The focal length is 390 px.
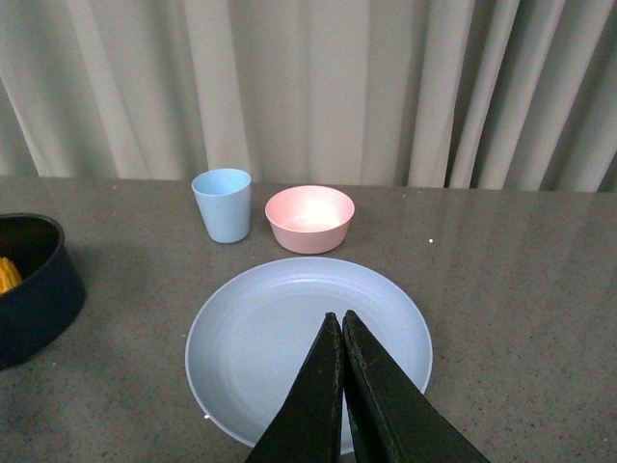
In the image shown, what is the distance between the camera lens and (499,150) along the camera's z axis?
617 mm

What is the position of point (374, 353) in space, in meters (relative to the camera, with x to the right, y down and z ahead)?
(0.014, 0.025, 0.081)

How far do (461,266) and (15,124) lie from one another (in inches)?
31.16

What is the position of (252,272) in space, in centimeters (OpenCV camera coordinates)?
(-6.4, 4.1, 43.4)

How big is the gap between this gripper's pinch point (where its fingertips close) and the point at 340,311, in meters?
0.321

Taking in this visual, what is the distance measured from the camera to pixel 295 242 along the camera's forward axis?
1.618 feet

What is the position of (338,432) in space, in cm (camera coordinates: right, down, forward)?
(0.5, 3.4, 6.5)

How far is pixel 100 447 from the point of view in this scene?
0.998 ft

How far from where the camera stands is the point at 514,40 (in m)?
0.529

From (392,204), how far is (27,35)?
63.3cm

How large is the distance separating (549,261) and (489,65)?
0.283m

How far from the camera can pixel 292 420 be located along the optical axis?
0.209ft

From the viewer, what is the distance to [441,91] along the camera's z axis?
56.3cm

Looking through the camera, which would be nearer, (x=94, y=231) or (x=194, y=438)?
(x=194, y=438)

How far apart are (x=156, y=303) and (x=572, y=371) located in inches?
17.06

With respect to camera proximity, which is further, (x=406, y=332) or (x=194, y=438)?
(x=406, y=332)

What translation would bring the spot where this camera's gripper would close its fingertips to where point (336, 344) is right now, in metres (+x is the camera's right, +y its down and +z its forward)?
(-0.002, 0.001, -0.016)

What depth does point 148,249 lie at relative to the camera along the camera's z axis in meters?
0.528

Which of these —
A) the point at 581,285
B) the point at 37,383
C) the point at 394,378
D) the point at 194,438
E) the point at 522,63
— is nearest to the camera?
the point at 394,378

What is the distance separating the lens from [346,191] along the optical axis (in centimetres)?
66.2

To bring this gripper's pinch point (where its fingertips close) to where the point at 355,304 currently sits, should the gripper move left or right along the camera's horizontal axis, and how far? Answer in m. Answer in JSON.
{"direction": "right", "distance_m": 0.043}

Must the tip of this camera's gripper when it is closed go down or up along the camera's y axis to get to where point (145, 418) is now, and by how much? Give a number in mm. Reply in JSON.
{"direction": "down", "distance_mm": 132}

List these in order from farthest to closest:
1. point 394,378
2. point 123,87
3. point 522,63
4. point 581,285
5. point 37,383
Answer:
point 123,87, point 522,63, point 581,285, point 37,383, point 394,378

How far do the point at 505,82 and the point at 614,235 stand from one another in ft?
0.893

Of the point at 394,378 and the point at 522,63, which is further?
the point at 522,63

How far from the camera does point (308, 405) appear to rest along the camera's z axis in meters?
0.067

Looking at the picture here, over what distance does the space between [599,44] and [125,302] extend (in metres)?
0.726
